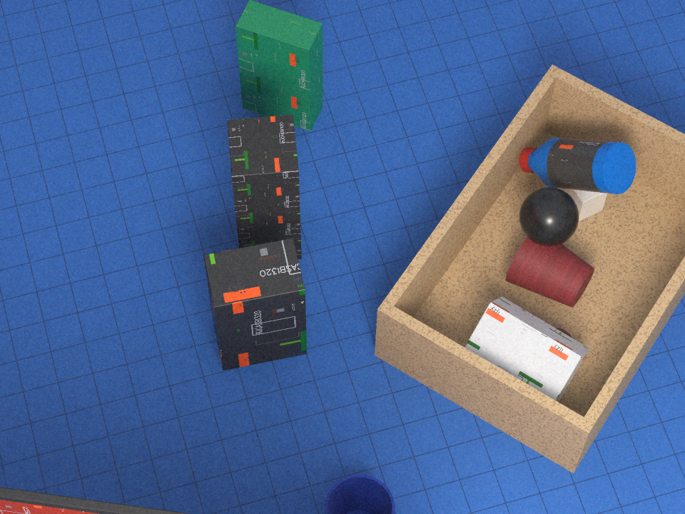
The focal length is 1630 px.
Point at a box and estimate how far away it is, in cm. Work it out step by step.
Position in the image: (526, 348)
Edges: (480, 320), (574, 375)
Size in the image = sqrt((574 - 480)**2 + (375 - 320)**2) = 109 px
Physical size ~ 11.6 cm
Distance = focal length * physical size / size in the image = 1630 * 11.6 / 109 = 173.5 cm
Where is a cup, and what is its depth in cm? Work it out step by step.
Position in the image: (550, 272)
Edges: (515, 255), (587, 284)
Size in the image = sqrt((587 - 515)**2 + (284 - 255)**2) = 78 px
Physical size ~ 8.7 cm
Distance = focal length * physical size / size in the image = 1630 * 8.7 / 78 = 181.8 cm
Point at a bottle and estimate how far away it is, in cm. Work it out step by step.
Position in the image: (581, 164)
Edges: (575, 189), (579, 139)
Size in the image = sqrt((579 - 575)**2 + (189 - 139)**2) = 50 px
Physical size ~ 5.7 cm
Distance = focal length * physical size / size in the image = 1630 * 5.7 / 50 = 185.8 cm
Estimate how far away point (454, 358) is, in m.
1.732
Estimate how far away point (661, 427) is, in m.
1.818
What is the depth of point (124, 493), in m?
1.777
